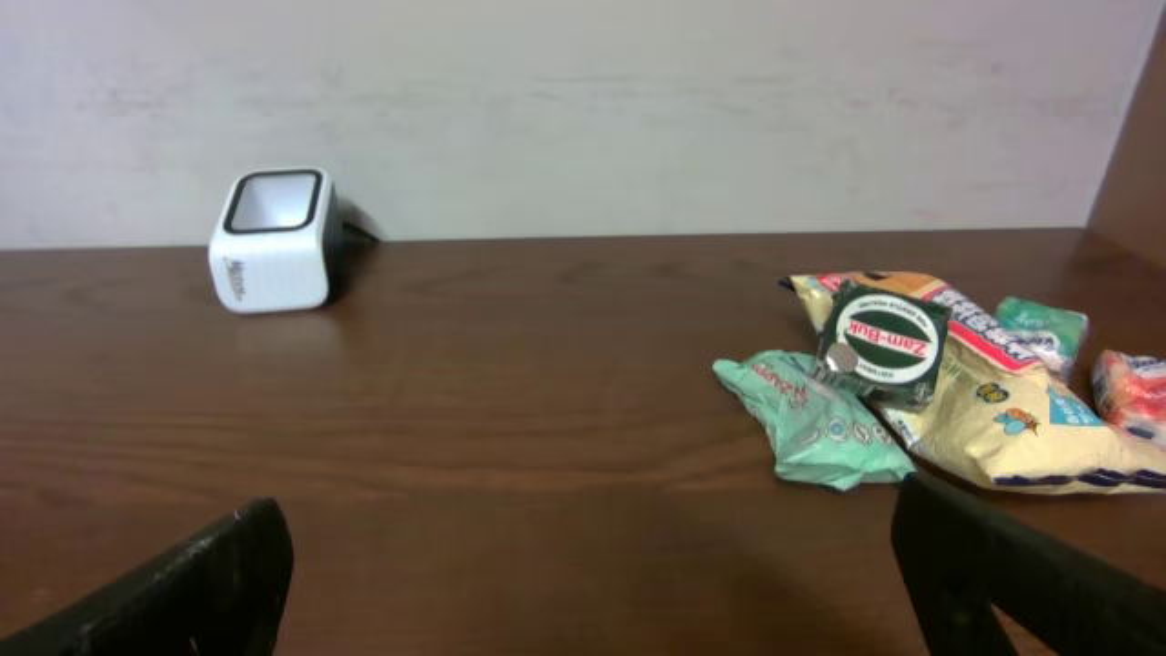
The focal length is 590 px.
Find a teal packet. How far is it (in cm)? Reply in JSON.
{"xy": [835, 449], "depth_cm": 30.7}
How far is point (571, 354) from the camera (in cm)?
43.8
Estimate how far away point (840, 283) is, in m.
0.394
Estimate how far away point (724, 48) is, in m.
0.528
